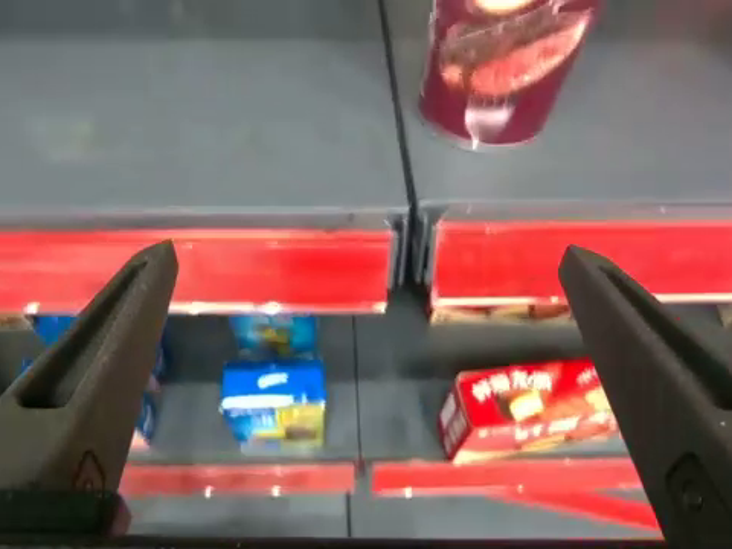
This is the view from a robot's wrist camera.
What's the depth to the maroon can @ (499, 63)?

21 cm

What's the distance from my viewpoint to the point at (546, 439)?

53 cm

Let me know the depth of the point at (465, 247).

22 cm

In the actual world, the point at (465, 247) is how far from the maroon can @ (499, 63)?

8 cm

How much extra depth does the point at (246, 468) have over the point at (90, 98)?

30 cm

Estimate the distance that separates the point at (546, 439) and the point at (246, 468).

33 cm

